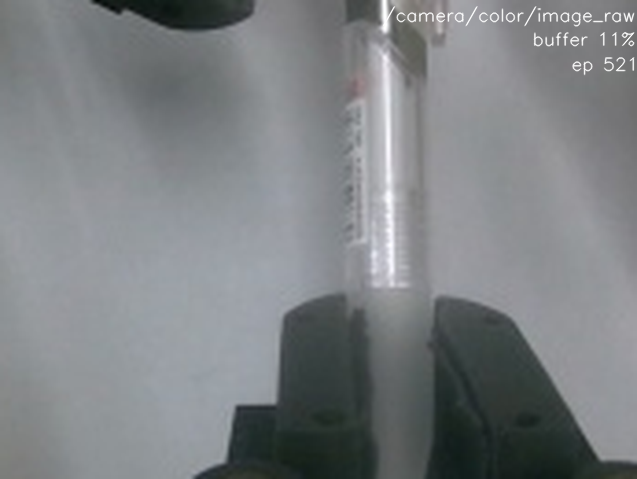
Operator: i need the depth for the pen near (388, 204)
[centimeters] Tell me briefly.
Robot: About 8.7 cm.
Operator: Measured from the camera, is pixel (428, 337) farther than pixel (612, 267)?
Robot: nope
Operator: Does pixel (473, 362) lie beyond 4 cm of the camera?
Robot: yep
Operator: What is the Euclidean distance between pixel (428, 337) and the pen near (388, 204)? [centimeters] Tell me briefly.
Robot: ~1.5 cm
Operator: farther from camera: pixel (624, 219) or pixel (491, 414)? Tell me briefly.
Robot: Pixel (624, 219) is further.
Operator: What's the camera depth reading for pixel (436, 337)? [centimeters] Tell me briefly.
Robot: The camera is 8.9 cm from pixel (436, 337).
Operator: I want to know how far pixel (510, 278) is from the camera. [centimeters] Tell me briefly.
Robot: Depth: 14.7 cm.
